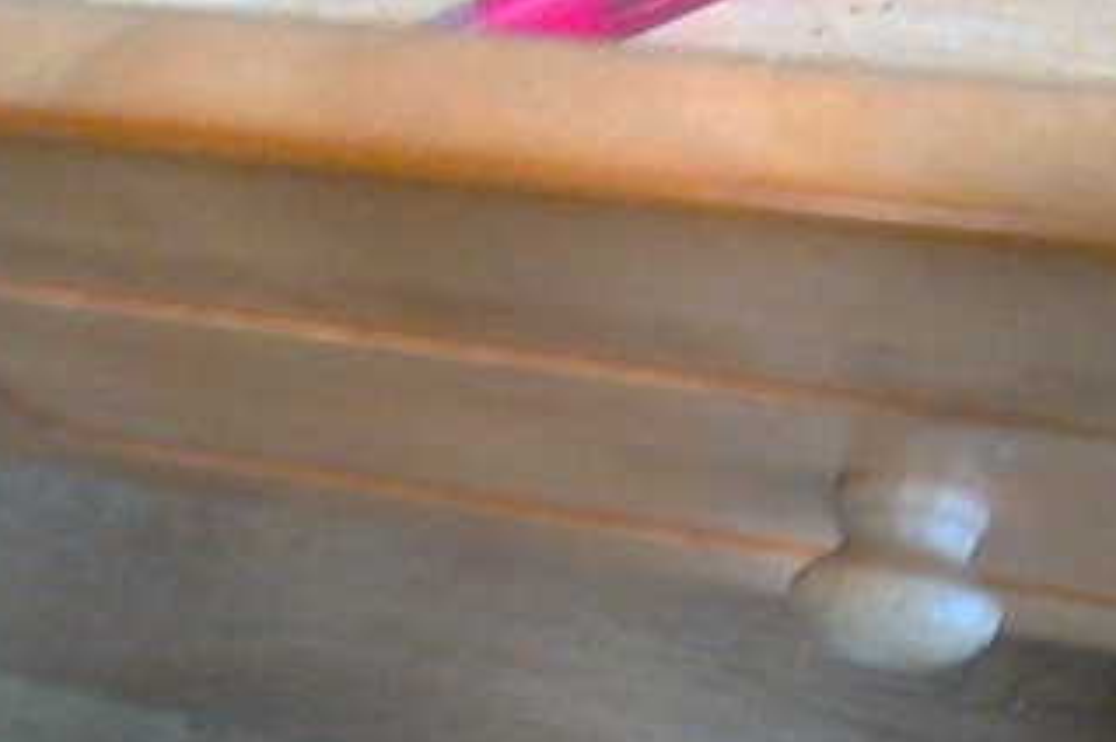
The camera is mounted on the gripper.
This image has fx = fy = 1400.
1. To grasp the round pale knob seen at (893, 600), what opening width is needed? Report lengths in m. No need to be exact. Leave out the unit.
0.02
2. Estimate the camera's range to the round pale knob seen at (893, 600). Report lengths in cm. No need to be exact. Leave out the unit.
16
